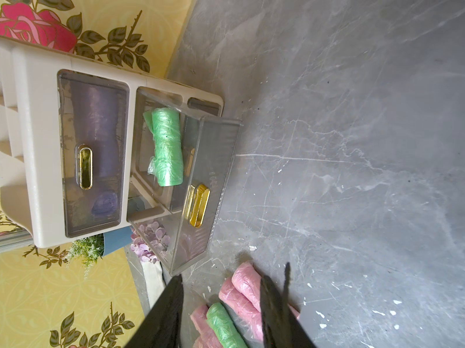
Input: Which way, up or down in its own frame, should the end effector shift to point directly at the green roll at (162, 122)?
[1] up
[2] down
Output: 1
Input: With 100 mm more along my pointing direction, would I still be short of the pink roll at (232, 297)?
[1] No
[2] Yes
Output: 2
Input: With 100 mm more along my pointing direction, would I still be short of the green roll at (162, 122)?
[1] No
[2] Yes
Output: 2
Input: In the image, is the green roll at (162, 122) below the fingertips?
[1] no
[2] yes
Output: 1
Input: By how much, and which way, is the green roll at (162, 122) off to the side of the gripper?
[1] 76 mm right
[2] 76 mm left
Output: 2
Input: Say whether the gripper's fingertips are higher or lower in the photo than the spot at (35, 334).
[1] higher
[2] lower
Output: 1
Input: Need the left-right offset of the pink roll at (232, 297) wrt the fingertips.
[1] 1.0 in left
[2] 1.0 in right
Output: 2
